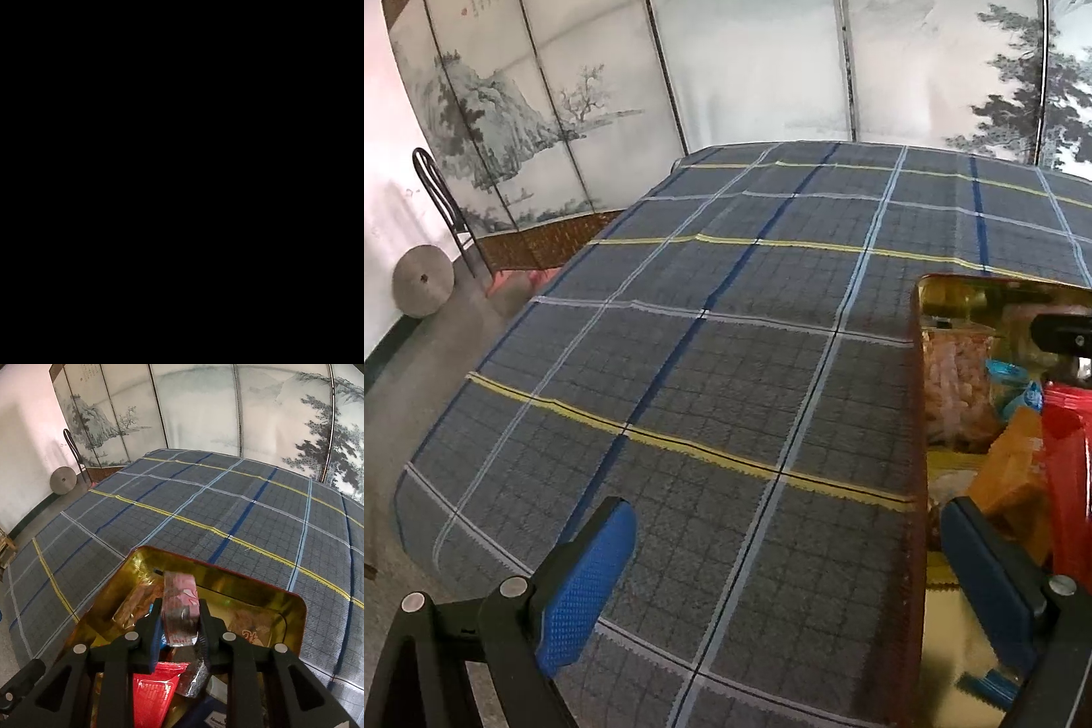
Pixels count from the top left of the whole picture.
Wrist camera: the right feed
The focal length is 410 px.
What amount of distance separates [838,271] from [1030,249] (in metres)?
0.19

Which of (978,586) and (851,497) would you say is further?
(851,497)

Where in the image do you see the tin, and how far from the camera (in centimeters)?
(947, 698), 10.6 centimeters

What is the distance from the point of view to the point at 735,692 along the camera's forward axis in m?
0.13

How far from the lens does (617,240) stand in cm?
45.8

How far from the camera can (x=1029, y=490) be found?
0.12 metres

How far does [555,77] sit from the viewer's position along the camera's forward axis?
3.435 ft

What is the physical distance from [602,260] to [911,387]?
34.9 centimetres

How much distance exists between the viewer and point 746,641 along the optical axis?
15.0 cm

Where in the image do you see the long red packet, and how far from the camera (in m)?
(1086, 480), 0.102 m

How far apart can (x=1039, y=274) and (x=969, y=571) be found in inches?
12.21

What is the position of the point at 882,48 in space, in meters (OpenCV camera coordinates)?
(0.341, -0.798, 0.729)

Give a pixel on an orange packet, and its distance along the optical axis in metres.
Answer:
[1014, 468], 0.134 metres

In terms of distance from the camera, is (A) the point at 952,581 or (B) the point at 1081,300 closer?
(A) the point at 952,581

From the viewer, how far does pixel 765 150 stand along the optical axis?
23.29 inches

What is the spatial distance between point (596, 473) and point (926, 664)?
8.10 inches

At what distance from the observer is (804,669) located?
0.442 ft

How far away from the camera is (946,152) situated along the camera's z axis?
48.9 centimetres

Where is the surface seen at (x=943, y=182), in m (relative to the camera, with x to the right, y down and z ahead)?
(0.254, -0.228, 0.411)

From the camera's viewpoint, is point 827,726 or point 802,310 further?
point 802,310
